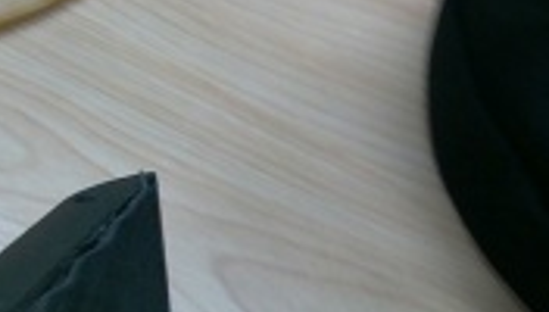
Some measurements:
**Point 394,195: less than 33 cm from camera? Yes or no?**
Yes

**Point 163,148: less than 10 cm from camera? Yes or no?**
No

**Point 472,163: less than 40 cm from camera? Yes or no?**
Yes

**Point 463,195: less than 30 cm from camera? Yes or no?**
Yes

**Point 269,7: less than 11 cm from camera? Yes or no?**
No

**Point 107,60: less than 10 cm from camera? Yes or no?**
No

